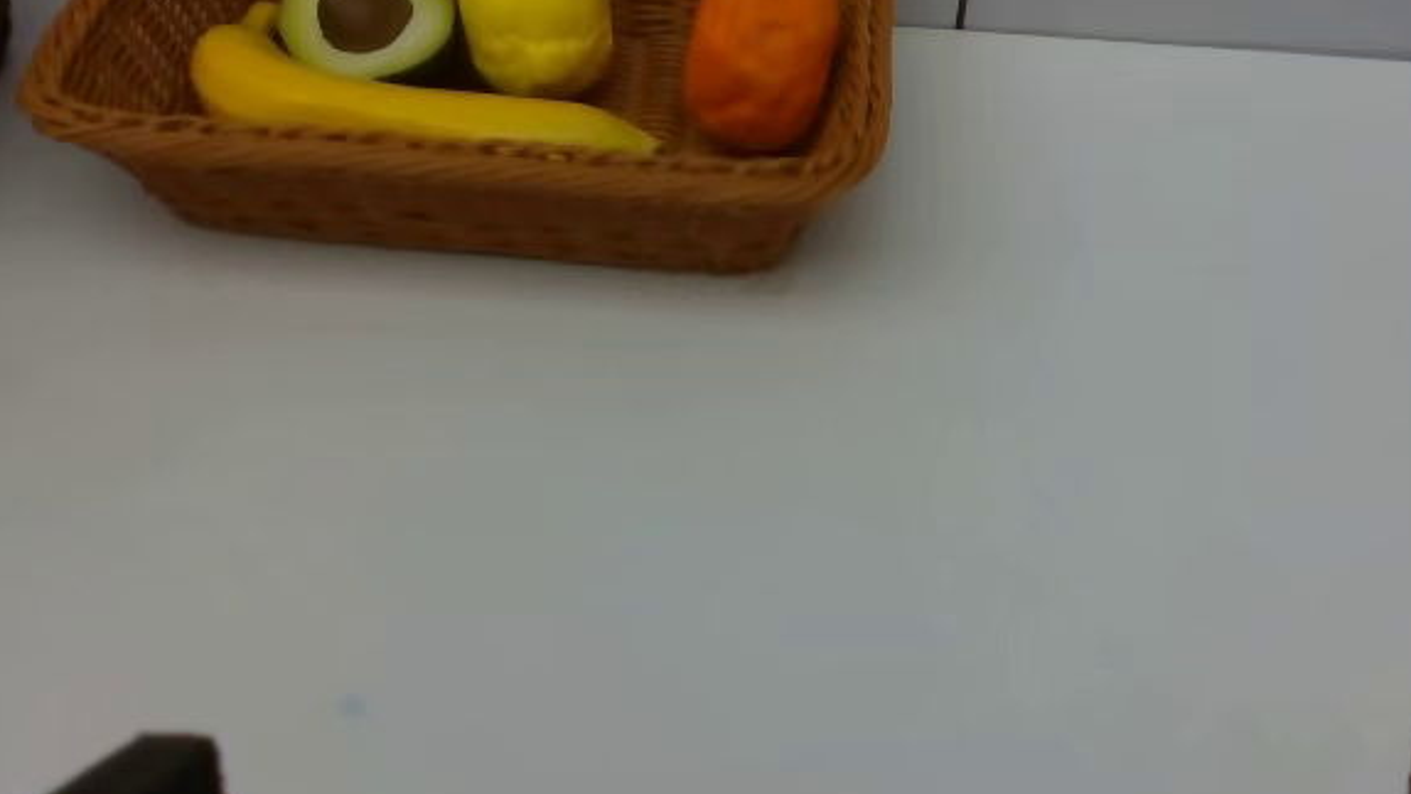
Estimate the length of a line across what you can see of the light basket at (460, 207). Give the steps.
Real size: about 29.5 cm
Opposite edges: (50, 26), (891, 94)
Size in the image = sqrt((891 - 50)^2 + (94 - 26)^2) = 844 px
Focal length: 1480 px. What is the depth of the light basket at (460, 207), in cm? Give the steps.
Depth = focal length * real size / size in the image = 1480 * 29.5 / 844 = 51.7 cm
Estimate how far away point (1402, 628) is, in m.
0.46
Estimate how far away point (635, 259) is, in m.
0.55
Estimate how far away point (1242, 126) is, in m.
0.64
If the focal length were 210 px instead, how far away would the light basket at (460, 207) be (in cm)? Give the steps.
Depth = focal length * real size / size in the image = 210 * 29.5 / 844 = 7.3 cm
